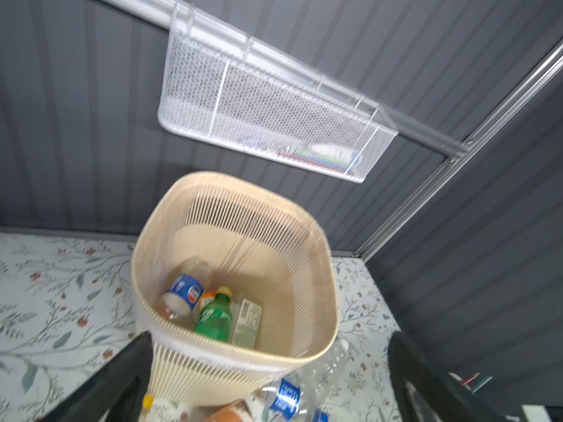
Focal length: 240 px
Operator: Tell me how far into the scene the spot at (64, 197) sits, measured from the camera. Tell me briefly.
Robot: 470 mm.
Operator: From where this photo was taken, how far away is the spot at (32, 255)? Tell me briefly.
Robot: Approximately 441 mm.
Operator: What's the spatial distance between the spot at (64, 197) and the spot at (248, 31)? Tell me briefly.
Robot: Close to 475 mm.
Operator: Please tell me the depth of the spot at (405, 112) as seen from the camera. Tell me briefly.
Robot: I'd estimate 567 mm.
Operator: Say the depth of the spot at (288, 364). Tell me briefly.
Robot: The camera is 233 mm from the spot at (288, 364).
Operator: Tell me how far into the scene the spot at (252, 286) sits, measured from the camera. Tell me briefly.
Robot: I'd say 508 mm.
Operator: I'd like the distance from the camera to the spot at (299, 309). Tell me briefly.
Robot: I'd say 378 mm.
